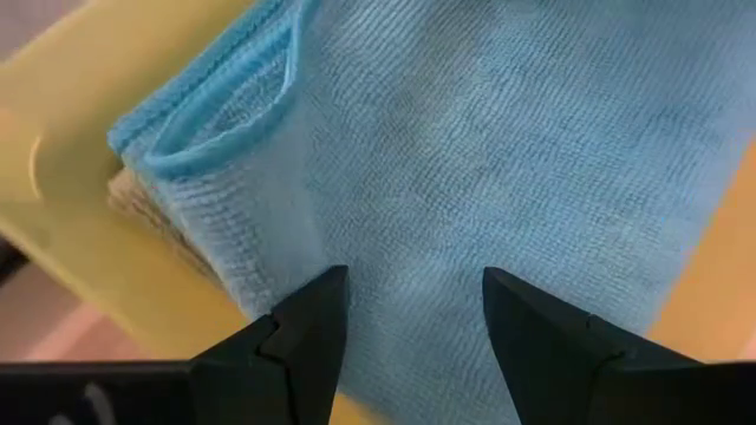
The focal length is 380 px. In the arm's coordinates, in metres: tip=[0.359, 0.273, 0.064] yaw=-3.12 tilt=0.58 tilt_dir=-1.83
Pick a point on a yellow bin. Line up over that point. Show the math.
Yellow bin: at (90, 69)
Going straight down, the gripper lands at: (409, 283)
Offset right in the image ≈ -0.085 m
Offset up in the image ≈ 0.051 m
Image right, in the arm's axes = (cos(yaw), sin(yaw)) = (cos(-3.12), sin(-3.12)) = (-1.000, -0.022)
Image up, in the arm's axes = (-sin(yaw), cos(yaw)) = (0.022, -1.000)
Move = offset right * image right + offset up * image up = -0.085 * (-1.000, -0.022) + 0.051 * (0.022, -1.000) = (0.086, -0.049) m
New position = tip + move = (0.359, 0.273) + (0.086, -0.049) = (0.445, 0.224) m
Distance to move = sqrt(0.086^2 + (-0.049)^2) = 0.099 m
Lined up to begin with (within 0.02 m)? 0.099 >= 0.02, so no
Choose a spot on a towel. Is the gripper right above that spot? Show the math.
Towel: at (418, 141)
Going straight down, the gripper lands at: (409, 283)
Offset right in the image ≈ 0.002 m
Offset up in the image ≈ 0.044 m
Image right, in the arm's axes = (cos(yaw), sin(yaw)) = (cos(-3.12), sin(-3.12)) = (-1.000, -0.022)
Image up, in the arm's axes = (-sin(yaw), cos(yaw)) = (0.022, -1.000)
Move = offset right * image right + offset up * image up = 0.002 * (-1.000, -0.022) + 0.044 * (0.022, -1.000) = (-0.001, -0.044) m
New position = tip + move = (0.359, 0.273) + (-0.001, -0.044) = (0.358, 0.229) m
Distance to move = sqrt((-0.001)^2 + (-0.044)^2) = 0.044 m
Lined up (within 0.02 m)? 0.044 >= 0.02, so no
